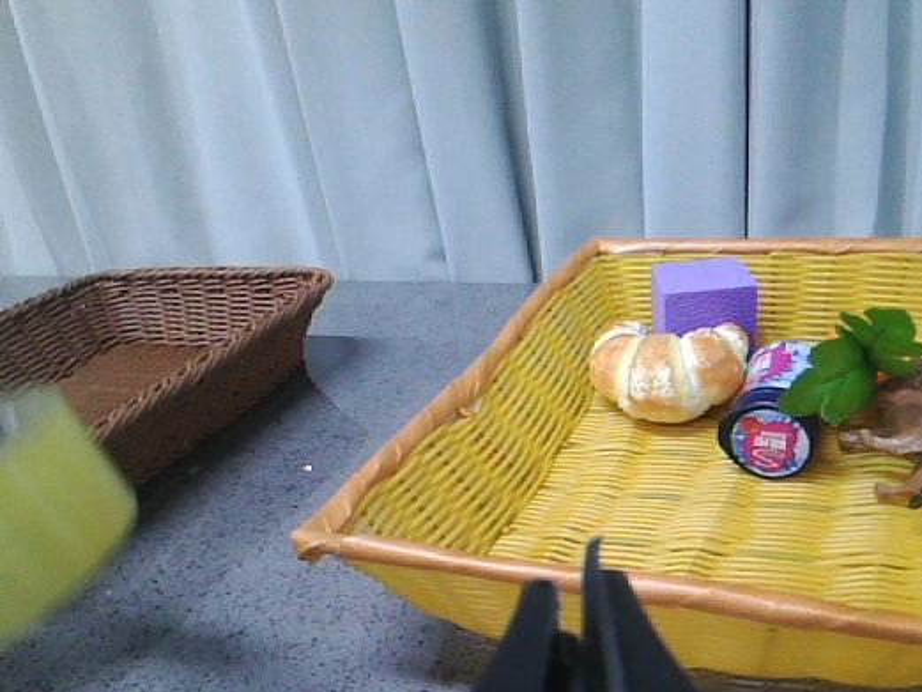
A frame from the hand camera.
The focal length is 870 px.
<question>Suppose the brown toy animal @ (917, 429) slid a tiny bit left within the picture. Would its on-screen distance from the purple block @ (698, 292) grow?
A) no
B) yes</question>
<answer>A</answer>
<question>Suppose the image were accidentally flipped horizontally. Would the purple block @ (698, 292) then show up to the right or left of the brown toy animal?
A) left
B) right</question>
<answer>B</answer>
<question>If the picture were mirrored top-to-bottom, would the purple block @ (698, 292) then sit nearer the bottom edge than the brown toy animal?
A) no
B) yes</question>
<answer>B</answer>
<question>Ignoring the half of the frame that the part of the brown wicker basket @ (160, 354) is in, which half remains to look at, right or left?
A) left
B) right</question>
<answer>B</answer>
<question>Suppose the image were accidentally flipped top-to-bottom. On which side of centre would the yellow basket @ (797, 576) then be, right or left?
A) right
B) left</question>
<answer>A</answer>
